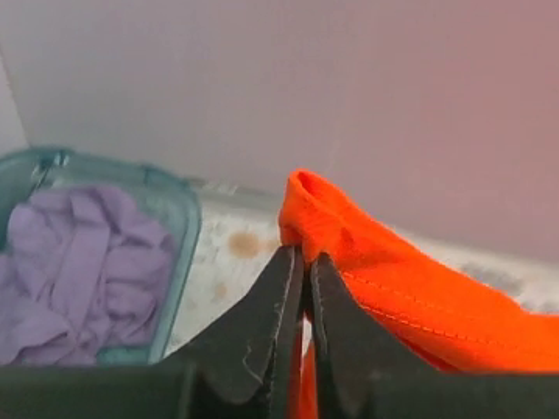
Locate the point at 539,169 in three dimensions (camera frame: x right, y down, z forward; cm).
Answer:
(29.1, -4.5, 66.7)

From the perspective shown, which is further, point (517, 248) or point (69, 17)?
point (517, 248)

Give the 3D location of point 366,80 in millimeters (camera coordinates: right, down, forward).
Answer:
(90, -133, 620)

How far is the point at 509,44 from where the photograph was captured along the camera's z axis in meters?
0.557

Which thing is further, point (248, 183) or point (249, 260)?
point (248, 183)

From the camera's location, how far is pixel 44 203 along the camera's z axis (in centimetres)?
72.0

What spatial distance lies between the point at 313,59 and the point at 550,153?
0.277 m

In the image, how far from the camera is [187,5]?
590mm

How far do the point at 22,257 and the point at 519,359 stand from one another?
0.634 metres

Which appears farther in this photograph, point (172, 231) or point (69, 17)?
point (172, 231)

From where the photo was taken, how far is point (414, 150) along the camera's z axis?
2.241ft

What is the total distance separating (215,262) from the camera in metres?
0.726

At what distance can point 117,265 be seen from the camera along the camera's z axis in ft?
2.242

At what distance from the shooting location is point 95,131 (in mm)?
758

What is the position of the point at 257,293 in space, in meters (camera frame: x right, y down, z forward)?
(-0.004, 0.015, 0.111)

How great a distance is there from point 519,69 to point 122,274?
46.5 cm

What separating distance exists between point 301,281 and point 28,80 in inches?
26.51

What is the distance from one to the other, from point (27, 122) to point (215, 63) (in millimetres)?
280

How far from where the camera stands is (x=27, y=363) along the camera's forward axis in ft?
1.940

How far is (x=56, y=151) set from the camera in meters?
0.729

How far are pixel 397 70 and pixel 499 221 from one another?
26.1 centimetres

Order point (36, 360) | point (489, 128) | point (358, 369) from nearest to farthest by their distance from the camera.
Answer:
point (358, 369) → point (36, 360) → point (489, 128)

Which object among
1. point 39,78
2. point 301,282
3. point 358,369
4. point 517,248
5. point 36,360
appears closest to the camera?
point 358,369
